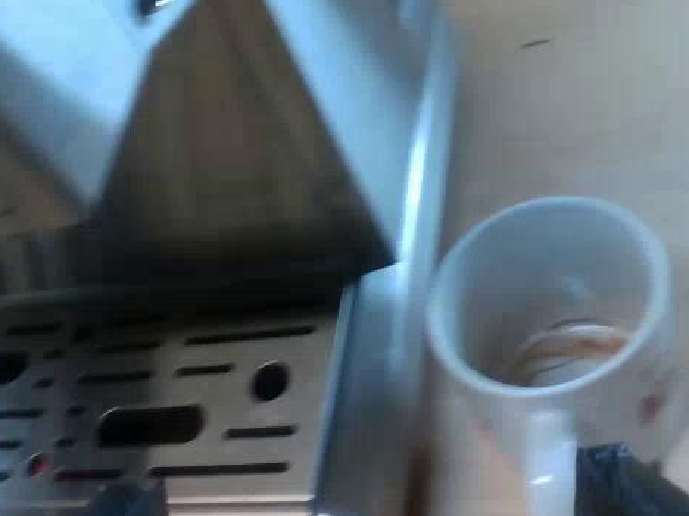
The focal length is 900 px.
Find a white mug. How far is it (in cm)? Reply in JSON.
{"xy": [551, 307], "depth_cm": 38.5}
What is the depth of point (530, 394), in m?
0.300
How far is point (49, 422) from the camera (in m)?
0.424
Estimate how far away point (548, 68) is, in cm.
50.9
